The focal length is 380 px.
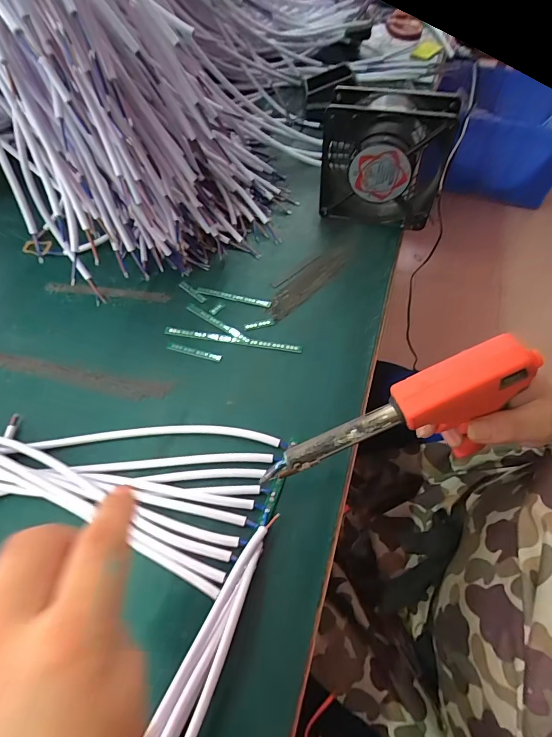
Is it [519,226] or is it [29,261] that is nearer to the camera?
[29,261]

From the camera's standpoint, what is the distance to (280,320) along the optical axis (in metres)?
0.376

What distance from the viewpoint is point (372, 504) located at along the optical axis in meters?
0.494

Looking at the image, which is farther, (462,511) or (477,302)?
(477,302)

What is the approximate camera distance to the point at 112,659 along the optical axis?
13.4 cm

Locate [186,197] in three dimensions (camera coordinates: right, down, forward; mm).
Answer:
(-89, -170, 378)

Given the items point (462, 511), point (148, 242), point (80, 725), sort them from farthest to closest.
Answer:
point (148, 242), point (462, 511), point (80, 725)

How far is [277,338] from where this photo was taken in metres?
0.364

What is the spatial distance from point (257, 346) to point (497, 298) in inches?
64.22

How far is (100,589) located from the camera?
144mm

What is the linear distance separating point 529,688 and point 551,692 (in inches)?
0.40

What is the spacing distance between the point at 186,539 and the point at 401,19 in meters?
0.887

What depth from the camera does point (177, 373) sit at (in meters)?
0.351

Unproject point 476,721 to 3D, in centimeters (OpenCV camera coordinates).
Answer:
(13.5, 23.7, 25.6)

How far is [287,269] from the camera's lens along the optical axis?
1.332 ft

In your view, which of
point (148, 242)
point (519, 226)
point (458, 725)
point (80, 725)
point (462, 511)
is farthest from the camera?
point (519, 226)

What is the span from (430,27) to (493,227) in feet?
3.392

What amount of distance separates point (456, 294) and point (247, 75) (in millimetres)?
1287

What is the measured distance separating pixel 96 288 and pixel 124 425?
0.165 m

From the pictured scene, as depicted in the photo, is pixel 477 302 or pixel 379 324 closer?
pixel 379 324

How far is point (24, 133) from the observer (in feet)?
1.057

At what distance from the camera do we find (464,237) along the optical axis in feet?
4.831

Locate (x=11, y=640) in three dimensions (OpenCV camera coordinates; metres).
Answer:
(-0.090, 0.093, 0.129)
